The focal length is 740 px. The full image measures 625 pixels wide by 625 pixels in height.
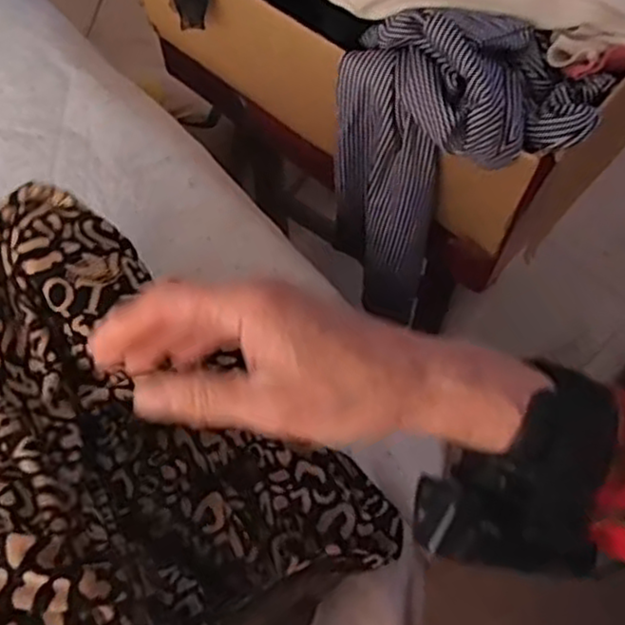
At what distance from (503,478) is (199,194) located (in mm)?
404

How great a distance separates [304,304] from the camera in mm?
306

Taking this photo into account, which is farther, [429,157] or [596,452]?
[429,157]

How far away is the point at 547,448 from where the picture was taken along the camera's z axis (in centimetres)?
30.2

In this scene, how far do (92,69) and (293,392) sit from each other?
0.542 m

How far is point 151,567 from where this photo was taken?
0.482m

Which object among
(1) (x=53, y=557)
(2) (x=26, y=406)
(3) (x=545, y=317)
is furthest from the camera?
(3) (x=545, y=317)

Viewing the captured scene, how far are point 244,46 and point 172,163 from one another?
138 mm

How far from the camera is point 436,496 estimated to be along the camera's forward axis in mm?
326

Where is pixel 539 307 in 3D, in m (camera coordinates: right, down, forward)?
(0.370, -0.014, 1.289)

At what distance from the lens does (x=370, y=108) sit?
590 millimetres

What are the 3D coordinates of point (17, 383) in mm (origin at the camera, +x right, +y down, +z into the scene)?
(-199, 48, 483)

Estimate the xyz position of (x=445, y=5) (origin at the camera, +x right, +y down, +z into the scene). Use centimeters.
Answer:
(10.4, -24.2, 57.4)

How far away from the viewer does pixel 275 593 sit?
0.460 meters

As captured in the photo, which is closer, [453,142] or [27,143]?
[453,142]

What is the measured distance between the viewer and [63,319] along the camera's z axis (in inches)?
18.91

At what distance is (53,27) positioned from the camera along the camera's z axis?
726mm

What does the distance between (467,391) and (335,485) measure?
249 mm

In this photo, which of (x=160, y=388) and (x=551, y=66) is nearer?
(x=160, y=388)

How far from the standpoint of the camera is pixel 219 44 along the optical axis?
0.701 m

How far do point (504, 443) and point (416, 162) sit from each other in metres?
0.343

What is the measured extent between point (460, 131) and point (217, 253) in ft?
0.722

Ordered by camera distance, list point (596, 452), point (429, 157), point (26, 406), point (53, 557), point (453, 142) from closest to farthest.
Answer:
point (596, 452) → point (53, 557) → point (26, 406) → point (453, 142) → point (429, 157)
